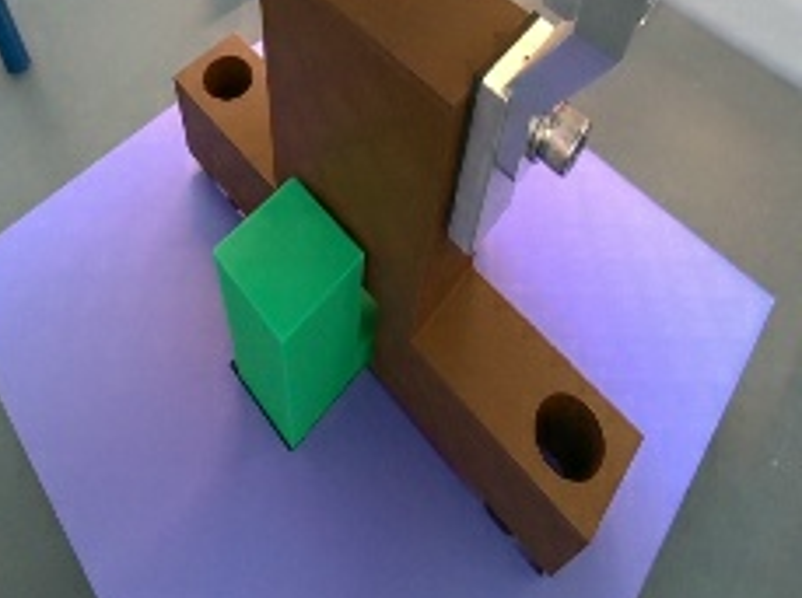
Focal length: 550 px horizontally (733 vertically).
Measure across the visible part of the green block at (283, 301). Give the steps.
Physical size ~ 6.2 cm
Edge pixels: (225, 236), (353, 380)
Size in pixels = sqrt((353 - 225)**2 + (380 - 236)**2) = 193 px
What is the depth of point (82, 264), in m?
0.213
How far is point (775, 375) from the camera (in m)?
0.258
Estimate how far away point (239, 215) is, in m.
0.226
